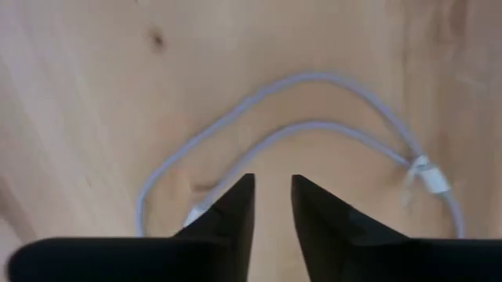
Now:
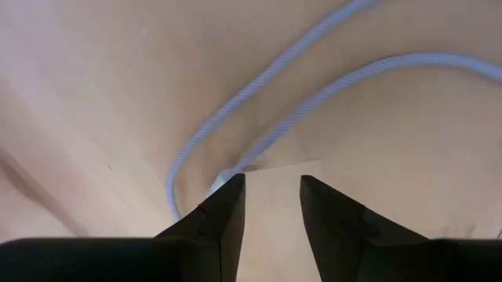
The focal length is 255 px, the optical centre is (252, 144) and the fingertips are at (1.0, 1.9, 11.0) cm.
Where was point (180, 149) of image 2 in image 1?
[153, 169]
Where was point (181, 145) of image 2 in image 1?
[154, 166]
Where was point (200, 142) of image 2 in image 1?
[173, 164]
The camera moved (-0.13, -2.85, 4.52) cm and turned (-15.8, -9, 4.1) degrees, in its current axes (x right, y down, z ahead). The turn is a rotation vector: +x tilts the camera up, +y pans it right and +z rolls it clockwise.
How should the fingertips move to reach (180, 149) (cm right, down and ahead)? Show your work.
Match in image 1: (153, 169)
Lens distortion: small
Corrected for the turn = (153, 169) rotated by (15.8, 9, -4.1) degrees = (196, 104)
Disparity in y = 104 - 149 = -45 px
Pixels from centre = 104 - 144 = -40 px
Depth = (focal length * move down - pixels from centre * move ahead) / disparity = (255 * (-2.85) - (-40) * 4.52) / (-45) = (-726.75 - (-180.8)) / (-45) = -545.95 / (-45) = 12.1 cm
Right of the camera = (x - centre x) * depth / focal length = (180 - 252) * 12.1 / 255 = -3.4 cm
Down from the camera = (y - centre y) * depth / focal length = (149 - 144) * 12.1 / 255 = 0.2 cm
From the fingertips = (right, down, depth) - fingertips = (-3.4, 0.2, 12.1) - (1.0, 1.9, 11.0) = (-4.4, -1.7, 1.1) cm
Between the fingers? no
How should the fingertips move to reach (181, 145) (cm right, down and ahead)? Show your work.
Match in image 1: (154, 166)
Lens distortion: small
Corrected for the turn = (154, 166) rotated by (15.8, 9, -4.1) degrees = (196, 101)
Disparity in y = 101 - 145 = -44 px
Pixels from centre = 101 - 144 = -43 px
Depth = (focal length * move down - pixels from centre * move ahead) / disparity = (255 * (-2.85) - (-43) * 4.52) / (-44) = (-726.75 - (-194.36)) / (-44) = -532.39 / (-44) = 12.1 cm
Right of the camera = (x - centre x) * depth / focal length = (181 - 252) * 12.1 / 255 = -3.4 cm
Down from the camera = (y - centre y) * depth / focal length = (145 - 144) * 12.1 / 255 = 0.0 cm
From the fingertips = (right, down, depth) - fingertips = (-3.4, 0.0, 12.1) - (1.0, 1.9, 11.0) = (-4.4, -1.9, 1.1) cm
Between the fingers? no
